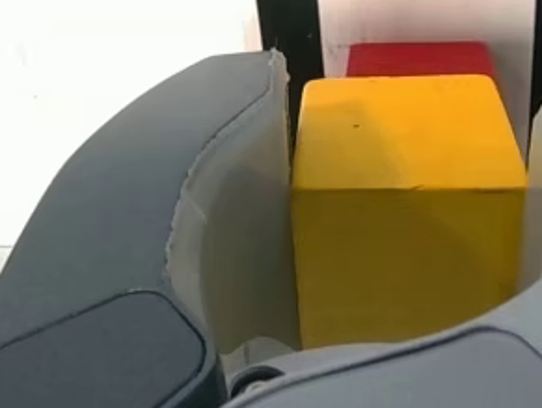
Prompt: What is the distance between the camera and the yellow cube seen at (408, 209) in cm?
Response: 12 cm

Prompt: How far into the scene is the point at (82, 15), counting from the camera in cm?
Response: 22 cm

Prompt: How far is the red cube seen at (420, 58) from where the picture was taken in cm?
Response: 20 cm

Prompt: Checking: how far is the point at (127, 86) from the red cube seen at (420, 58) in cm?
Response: 9 cm

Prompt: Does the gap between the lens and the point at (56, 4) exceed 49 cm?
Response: Nope

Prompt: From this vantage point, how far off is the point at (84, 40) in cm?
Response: 22 cm

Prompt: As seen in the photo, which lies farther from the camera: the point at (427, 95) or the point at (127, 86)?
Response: The point at (127, 86)

